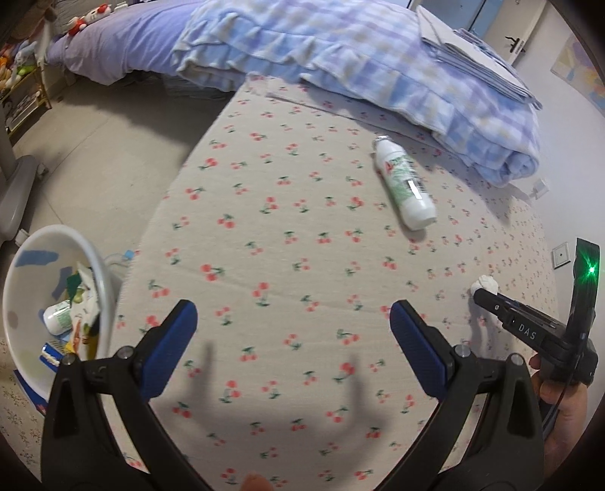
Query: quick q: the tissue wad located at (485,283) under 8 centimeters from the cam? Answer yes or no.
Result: no
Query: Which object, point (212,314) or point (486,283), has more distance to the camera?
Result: point (486,283)
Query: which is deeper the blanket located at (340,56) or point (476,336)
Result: the blanket located at (340,56)
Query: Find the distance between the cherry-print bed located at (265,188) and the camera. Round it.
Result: 21 centimeters
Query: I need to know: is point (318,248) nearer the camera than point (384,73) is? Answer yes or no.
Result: yes
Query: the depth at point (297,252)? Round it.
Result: 19 centimeters
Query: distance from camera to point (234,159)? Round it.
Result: 22 centimeters
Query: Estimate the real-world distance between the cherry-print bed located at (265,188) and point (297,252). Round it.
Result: 7 centimeters
